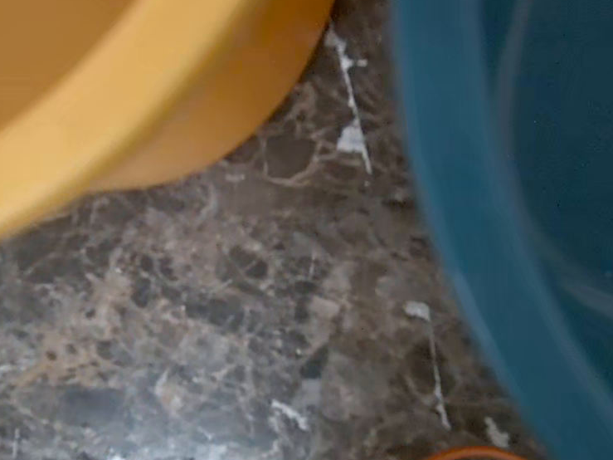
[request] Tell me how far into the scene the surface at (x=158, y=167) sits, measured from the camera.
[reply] 9.2 cm
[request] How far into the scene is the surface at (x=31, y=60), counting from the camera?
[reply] 11.2 cm
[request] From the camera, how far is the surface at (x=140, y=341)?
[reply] 11.3 cm
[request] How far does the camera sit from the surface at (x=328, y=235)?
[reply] 10.6 cm
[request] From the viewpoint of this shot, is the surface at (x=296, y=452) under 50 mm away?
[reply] Nope
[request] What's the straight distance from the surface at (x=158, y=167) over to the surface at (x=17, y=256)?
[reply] 4.6 cm
